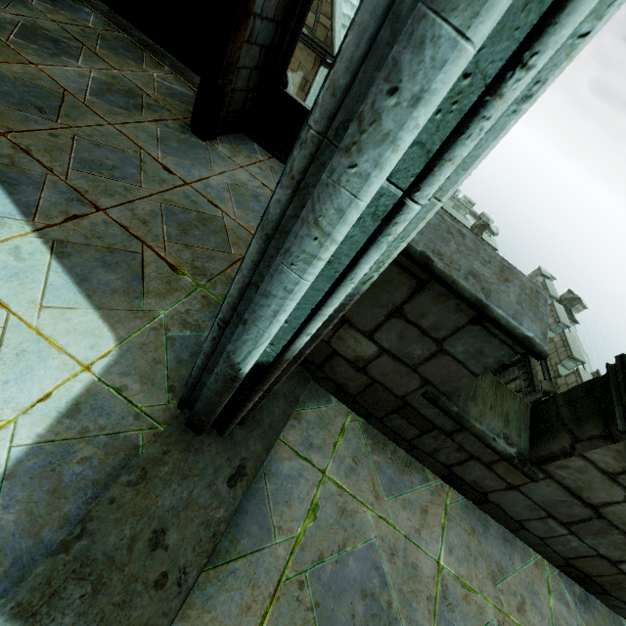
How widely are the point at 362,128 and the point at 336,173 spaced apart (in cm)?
13

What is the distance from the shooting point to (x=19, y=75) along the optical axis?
365 centimetres

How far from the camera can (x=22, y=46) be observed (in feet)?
13.2

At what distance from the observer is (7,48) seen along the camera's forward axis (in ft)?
12.6

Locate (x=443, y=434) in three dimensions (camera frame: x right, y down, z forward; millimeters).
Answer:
(1129, 1053, 2707)

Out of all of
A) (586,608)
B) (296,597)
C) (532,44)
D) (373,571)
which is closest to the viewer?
(532,44)

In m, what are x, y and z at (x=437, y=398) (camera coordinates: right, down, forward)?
(0.99, 0.68, 2.49)

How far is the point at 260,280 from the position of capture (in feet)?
4.36

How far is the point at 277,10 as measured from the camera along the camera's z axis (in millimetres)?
4383

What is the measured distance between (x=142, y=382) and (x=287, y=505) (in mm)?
1360

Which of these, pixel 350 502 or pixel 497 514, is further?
pixel 497 514

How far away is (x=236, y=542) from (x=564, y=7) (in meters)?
2.63

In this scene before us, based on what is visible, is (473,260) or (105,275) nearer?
(473,260)

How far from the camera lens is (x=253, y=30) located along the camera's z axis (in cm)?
424

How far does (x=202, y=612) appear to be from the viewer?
1.70 m

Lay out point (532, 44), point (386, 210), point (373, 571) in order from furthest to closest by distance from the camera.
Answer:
point (373, 571), point (386, 210), point (532, 44)

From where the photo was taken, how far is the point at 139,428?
2.08m

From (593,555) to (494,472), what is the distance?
119 cm

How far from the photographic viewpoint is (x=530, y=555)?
300 centimetres

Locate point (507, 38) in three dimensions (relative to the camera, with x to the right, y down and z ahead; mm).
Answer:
(422, -596, 680)

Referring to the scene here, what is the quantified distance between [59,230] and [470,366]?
138 inches

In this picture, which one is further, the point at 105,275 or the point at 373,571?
the point at 105,275

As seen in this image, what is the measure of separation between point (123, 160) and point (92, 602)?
13.0 feet
